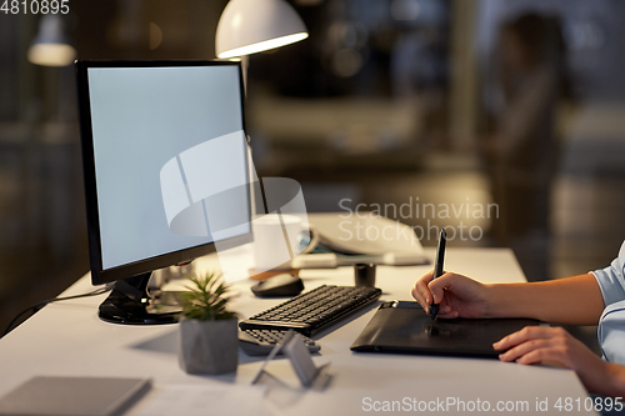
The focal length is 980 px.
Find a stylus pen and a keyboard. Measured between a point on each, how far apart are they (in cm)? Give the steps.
Stylus pen: pixel (439, 267), depth ≈ 155.8 cm
Keyboard: pixel (313, 309), depth ≈ 158.2 cm
Offset in the image plane ≈ 21.2 cm
Depth offset = 158.2 - 155.8 = 2.4 cm
Total distance = √(offset in the image plane² + depth offset²) = √(21.2² + 2.4²) = 21.3 cm
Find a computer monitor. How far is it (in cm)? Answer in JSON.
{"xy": [160, 171], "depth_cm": 158.9}
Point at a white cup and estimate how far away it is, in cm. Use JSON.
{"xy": [279, 240], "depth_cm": 193.7}
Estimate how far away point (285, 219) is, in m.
1.968
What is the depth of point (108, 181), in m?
1.493
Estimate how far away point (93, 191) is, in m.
1.464
